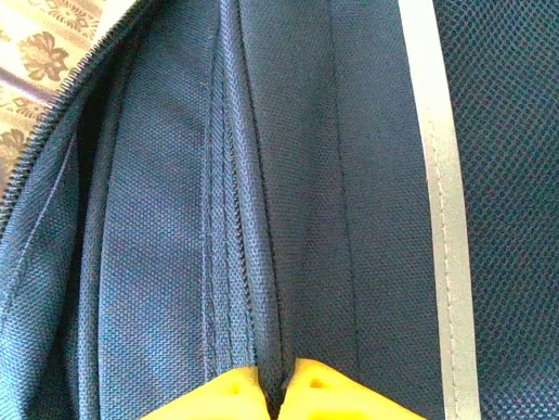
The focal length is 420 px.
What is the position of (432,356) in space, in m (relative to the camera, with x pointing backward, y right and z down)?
(-0.116, 0.042, 0.040)

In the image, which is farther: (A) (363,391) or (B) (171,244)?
(B) (171,244)

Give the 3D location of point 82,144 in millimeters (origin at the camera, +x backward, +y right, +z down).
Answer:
(-122, -57, -19)

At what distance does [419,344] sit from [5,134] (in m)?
0.629

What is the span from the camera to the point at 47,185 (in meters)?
0.115

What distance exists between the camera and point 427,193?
0.404ft

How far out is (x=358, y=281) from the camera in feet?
0.391

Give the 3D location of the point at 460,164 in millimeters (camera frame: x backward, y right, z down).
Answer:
(-124, 53, -13)

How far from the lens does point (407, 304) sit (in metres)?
0.118

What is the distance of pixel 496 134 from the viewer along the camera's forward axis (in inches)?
4.99

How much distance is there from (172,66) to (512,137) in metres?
0.104

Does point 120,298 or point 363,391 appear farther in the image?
point 120,298

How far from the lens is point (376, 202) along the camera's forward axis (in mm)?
124

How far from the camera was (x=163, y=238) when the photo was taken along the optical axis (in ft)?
0.385

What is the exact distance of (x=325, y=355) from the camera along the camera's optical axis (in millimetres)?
112

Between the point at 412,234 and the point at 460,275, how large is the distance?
0.058ft

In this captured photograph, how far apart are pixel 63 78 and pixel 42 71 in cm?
3.0

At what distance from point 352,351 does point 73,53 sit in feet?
2.141

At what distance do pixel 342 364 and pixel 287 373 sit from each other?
35 millimetres

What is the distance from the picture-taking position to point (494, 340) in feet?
0.391
